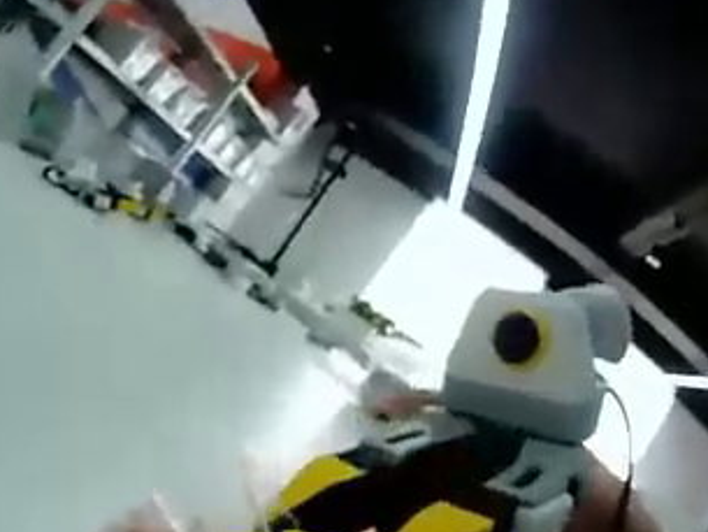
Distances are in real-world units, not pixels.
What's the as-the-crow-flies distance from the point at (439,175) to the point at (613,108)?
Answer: That's roughly 2.65 meters.
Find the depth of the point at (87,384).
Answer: It's roughly 0.31 meters from the lens.
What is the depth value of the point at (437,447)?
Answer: Maybe 0.20 meters.
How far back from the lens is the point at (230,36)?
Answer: It's roughly 3.74 meters from the lens.
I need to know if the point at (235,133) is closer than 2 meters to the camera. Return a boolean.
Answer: false
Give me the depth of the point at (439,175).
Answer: That's 5.43 meters.
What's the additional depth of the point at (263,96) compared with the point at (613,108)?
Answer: The point at (263,96) sits 1.40 meters further back.
